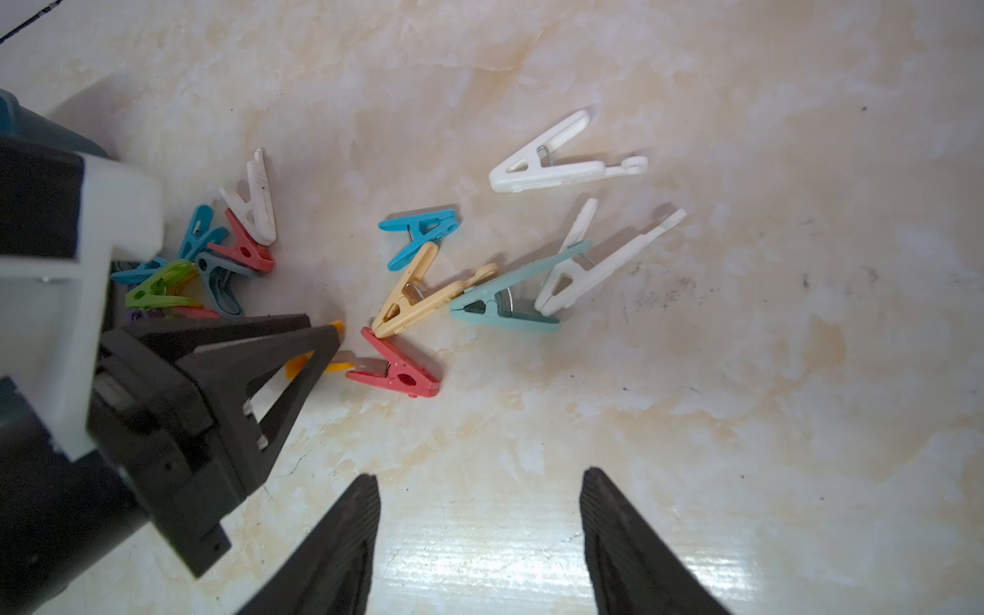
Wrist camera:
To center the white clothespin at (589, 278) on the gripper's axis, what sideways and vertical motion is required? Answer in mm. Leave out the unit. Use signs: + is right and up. [52, 21]
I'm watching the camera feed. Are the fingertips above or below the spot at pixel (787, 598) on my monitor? Above
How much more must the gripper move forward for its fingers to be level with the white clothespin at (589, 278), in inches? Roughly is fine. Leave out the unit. 4
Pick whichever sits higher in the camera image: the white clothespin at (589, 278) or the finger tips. The white clothespin at (589, 278)
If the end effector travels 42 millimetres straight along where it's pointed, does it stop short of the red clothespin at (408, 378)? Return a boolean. True
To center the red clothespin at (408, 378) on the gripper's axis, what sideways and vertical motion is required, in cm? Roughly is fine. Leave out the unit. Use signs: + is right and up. [-4, -4]
